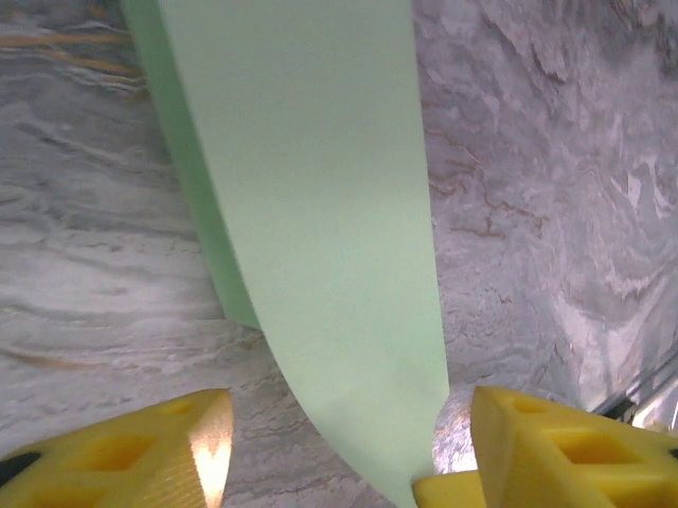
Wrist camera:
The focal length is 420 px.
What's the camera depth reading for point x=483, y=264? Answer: 219 millimeters.
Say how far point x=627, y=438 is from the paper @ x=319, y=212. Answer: 100 millimeters.
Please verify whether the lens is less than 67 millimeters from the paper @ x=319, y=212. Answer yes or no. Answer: No.
